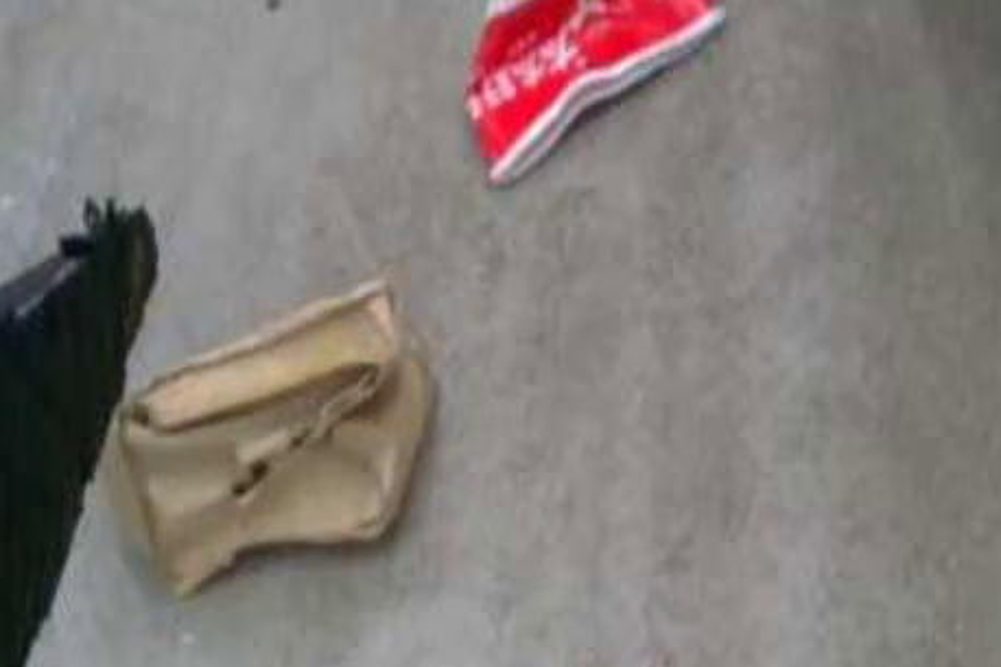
Taking its longest dimension, the bag near (278,438) measures about 0.16 m.
The range from the camera to the bag near (278,438) is 0.51 m.
